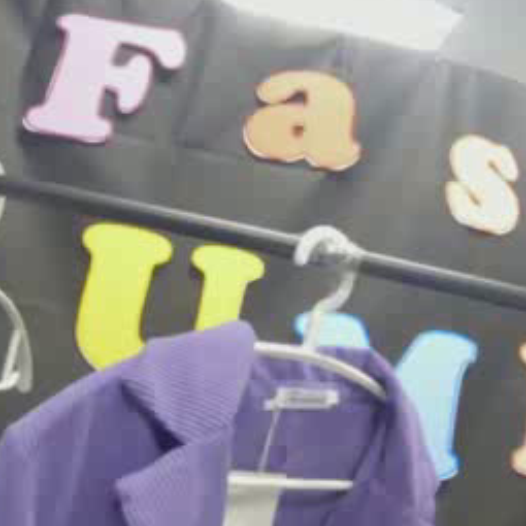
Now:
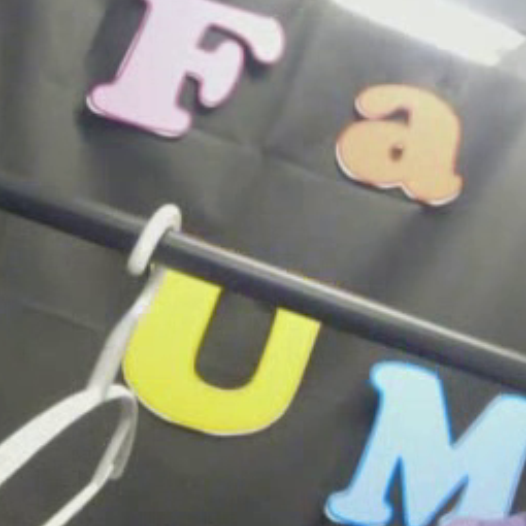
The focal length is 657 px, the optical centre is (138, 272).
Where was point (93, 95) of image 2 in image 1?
[28, 116]
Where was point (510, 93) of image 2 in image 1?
[401, 64]
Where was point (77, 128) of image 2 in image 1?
[17, 146]
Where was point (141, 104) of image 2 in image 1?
[68, 118]
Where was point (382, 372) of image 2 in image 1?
[306, 319]
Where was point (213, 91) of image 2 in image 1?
[129, 99]
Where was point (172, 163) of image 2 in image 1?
[101, 165]
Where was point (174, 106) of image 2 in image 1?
[96, 116]
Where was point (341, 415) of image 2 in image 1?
hidden
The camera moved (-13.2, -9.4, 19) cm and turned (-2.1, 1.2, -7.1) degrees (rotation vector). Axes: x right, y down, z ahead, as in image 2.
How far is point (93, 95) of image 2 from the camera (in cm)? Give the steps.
Match in image 1: (28, 116)
Lens distortion: too large to triangulate
Depth ~ 111.5 cm
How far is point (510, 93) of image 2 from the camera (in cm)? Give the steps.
Match in image 1: (401, 64)
Lens distortion: too large to triangulate
Depth ~ 121.1 cm
